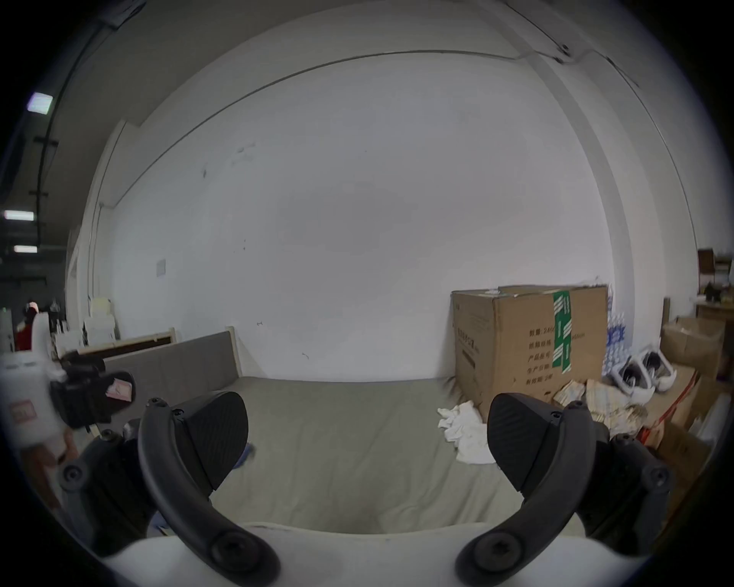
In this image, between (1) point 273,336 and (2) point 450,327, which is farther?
(1) point 273,336

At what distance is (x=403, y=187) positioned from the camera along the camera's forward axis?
1180 millimetres

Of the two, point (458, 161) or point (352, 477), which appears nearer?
point (352, 477)

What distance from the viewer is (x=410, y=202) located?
117.7cm

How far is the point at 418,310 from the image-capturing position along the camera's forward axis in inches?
47.14

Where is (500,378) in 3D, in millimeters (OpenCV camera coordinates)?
(411, 262, 558)

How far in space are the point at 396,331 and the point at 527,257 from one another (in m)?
0.921

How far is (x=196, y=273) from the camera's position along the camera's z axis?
58.83 inches

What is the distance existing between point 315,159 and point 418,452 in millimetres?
1677

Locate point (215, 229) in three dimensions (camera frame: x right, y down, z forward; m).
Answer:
(-1.240, -0.528, 1.444)

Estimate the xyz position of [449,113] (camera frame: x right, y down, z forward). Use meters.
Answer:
(0.565, -1.238, 1.080)

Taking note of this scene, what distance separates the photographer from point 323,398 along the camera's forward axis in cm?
105.5

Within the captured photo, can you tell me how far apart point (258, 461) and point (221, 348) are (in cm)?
98.9

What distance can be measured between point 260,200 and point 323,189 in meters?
0.495

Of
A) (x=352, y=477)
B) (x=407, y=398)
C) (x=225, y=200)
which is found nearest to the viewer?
(x=352, y=477)

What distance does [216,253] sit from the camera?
144.4 cm

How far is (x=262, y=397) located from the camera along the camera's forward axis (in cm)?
105.6

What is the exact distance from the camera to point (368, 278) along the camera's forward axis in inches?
48.88

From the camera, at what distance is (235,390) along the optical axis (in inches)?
44.72

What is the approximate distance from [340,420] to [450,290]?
875 millimetres

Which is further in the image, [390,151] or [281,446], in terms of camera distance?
[390,151]

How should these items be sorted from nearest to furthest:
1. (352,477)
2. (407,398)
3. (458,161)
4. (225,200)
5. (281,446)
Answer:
(352,477)
(281,446)
(407,398)
(458,161)
(225,200)

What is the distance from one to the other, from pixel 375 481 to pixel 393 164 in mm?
1519
